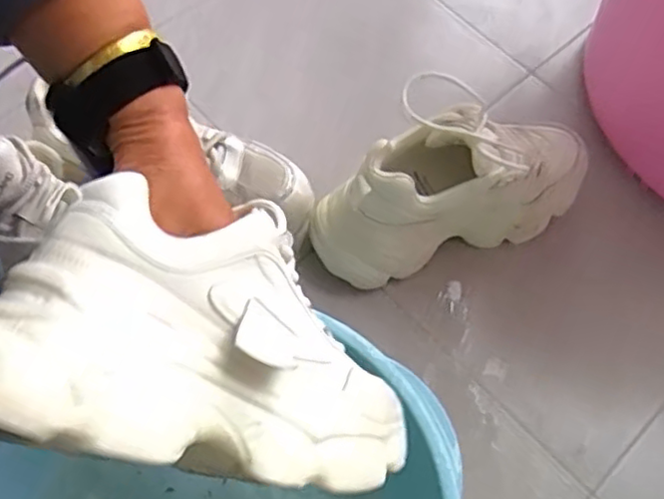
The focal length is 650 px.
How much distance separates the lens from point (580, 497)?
517 millimetres

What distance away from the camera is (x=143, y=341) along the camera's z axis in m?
0.276

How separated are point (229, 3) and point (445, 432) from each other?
0.533 m

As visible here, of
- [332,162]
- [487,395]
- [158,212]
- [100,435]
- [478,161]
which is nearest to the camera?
[100,435]

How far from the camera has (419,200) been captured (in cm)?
49.8

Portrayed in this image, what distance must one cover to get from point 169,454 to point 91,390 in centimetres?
4.3

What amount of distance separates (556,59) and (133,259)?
1.891ft

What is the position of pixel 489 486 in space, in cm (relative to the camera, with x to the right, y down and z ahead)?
(12.5, 18.8, 51.9)

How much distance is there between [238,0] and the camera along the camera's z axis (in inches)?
28.98

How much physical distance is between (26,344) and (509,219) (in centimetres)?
42.6

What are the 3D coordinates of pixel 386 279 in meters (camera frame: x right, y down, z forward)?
(0.046, 0.026, 0.558)

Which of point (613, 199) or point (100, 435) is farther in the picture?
point (613, 199)

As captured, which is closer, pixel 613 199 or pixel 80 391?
pixel 80 391

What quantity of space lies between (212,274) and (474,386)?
32.1 centimetres

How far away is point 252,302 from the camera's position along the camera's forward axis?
1.031ft

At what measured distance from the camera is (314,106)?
28.37 inches

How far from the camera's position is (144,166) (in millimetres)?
319

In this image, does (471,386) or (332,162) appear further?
(332,162)

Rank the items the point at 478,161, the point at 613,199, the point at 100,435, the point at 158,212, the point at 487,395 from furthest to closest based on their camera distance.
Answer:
1. the point at 613,199
2. the point at 487,395
3. the point at 478,161
4. the point at 158,212
5. the point at 100,435

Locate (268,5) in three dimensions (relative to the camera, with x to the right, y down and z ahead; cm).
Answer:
(-7.2, -27.5, 73.9)

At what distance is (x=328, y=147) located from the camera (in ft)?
2.327

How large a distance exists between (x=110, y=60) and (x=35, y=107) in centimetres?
20.1

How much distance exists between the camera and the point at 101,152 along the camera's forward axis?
0.349 meters
